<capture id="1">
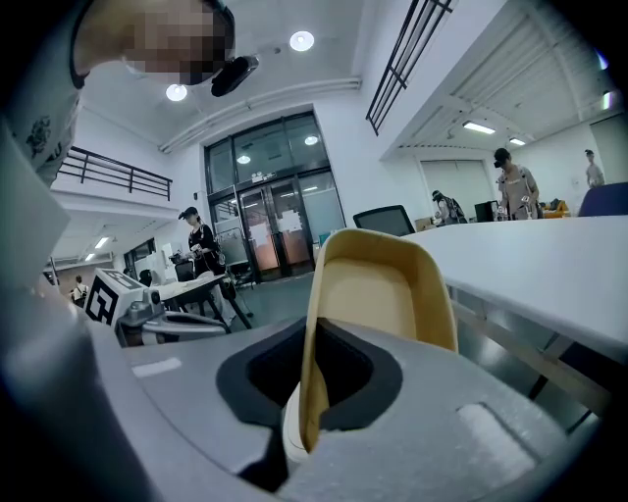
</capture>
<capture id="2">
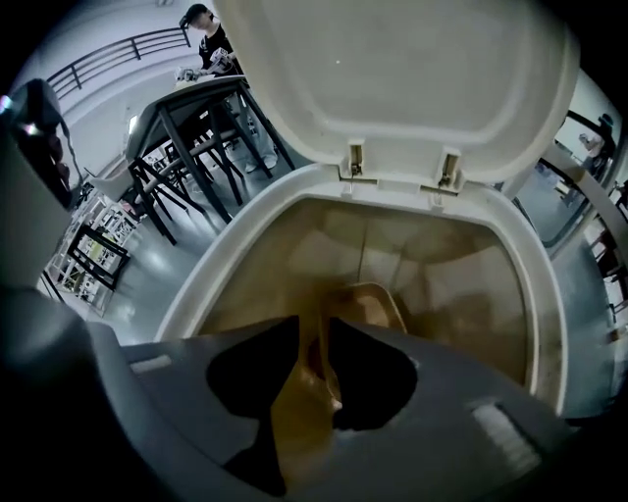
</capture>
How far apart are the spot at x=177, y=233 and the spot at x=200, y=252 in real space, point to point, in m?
about 0.55 m
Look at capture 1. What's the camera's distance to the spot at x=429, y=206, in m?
about 3.08 m
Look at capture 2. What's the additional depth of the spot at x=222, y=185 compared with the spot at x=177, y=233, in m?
about 0.28 m
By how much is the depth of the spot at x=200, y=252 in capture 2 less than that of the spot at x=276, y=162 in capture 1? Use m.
2.72 m
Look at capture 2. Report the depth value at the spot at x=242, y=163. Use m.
about 1.48 m
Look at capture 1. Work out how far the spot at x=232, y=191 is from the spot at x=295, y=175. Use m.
about 1.66 m
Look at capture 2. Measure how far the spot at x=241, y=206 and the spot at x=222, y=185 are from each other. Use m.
about 0.62 m
